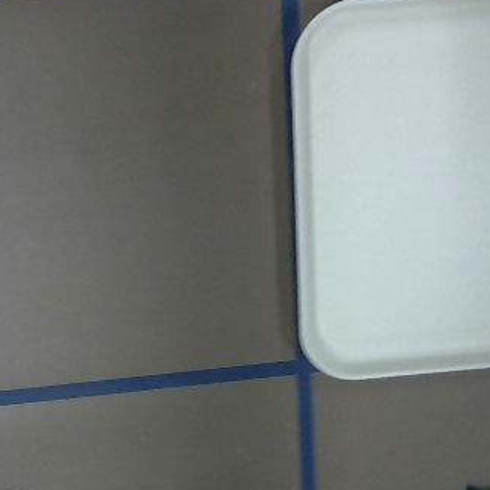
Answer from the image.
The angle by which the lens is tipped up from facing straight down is 17 degrees.
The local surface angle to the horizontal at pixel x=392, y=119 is 1 degree.
